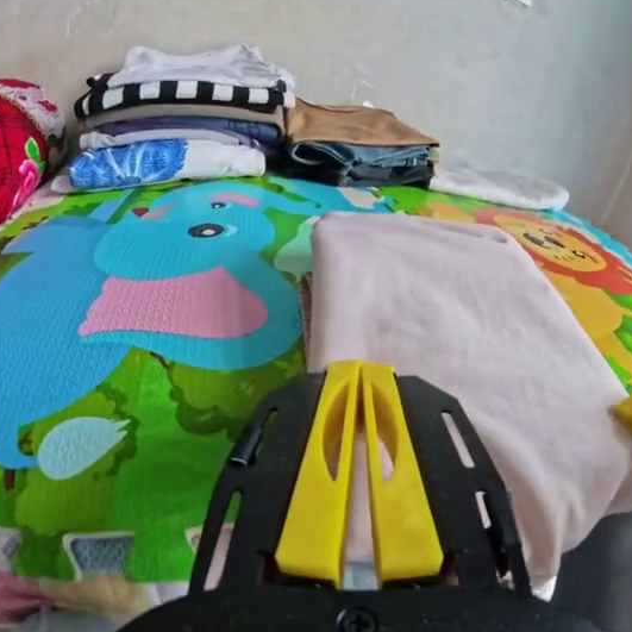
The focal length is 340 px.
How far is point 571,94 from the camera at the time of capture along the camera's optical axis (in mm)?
950

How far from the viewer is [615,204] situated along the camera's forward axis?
1306mm

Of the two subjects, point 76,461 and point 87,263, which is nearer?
point 76,461

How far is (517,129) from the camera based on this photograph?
3.410ft

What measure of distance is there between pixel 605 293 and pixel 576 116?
118.0cm

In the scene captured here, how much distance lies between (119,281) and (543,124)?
1496 millimetres

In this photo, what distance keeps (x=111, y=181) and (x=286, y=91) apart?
1.245 ft

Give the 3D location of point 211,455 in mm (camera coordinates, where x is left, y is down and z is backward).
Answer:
(68, 84, -194)

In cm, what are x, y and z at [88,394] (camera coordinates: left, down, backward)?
(17.1, 5.2, -21.7)

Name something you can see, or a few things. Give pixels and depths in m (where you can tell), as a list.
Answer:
- beige long pants [458, 348]
- cartoon animal mat [89, 348]: 0.251 m

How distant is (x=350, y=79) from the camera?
2.862 feet

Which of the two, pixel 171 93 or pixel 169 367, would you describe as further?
pixel 171 93

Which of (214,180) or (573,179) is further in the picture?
(573,179)

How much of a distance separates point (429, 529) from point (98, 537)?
196mm

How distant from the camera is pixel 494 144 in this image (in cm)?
107.5

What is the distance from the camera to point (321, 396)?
0.330ft

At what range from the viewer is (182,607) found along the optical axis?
0.043 m

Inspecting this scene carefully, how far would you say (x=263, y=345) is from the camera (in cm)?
27.5
